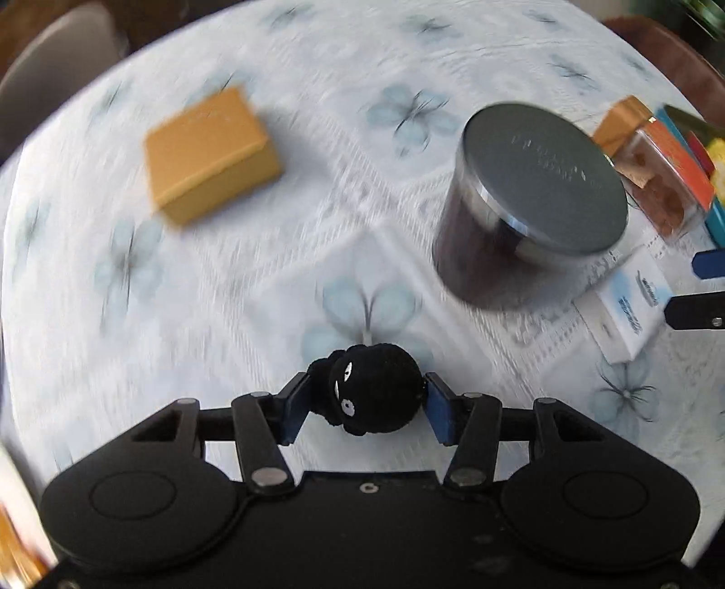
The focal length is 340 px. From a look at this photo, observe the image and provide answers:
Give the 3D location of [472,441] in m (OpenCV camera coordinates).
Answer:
(0.025, 0.035, 0.076)

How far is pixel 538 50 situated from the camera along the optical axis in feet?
0.96

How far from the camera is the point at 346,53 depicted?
0.877 ft

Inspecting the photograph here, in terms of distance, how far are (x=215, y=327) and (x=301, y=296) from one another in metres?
0.06

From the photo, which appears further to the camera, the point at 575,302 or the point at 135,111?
the point at 135,111

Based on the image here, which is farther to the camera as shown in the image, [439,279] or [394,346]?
[439,279]

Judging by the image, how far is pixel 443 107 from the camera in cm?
24.2

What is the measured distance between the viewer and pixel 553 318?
187mm

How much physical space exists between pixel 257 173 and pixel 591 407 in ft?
0.84

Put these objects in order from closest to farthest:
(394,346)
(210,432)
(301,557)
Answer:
(301,557) < (210,432) < (394,346)

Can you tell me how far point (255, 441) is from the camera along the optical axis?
74 millimetres

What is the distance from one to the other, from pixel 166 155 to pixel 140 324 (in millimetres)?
112

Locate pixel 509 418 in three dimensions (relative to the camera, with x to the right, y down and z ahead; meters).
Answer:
(0.043, 0.037, 0.095)

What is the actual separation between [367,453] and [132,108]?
1.271ft

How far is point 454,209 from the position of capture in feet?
0.46

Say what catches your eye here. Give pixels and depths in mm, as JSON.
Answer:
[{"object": "floral tablecloth", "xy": [317, 136], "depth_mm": 227}]

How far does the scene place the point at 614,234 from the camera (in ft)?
0.33

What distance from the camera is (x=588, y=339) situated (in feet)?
0.60
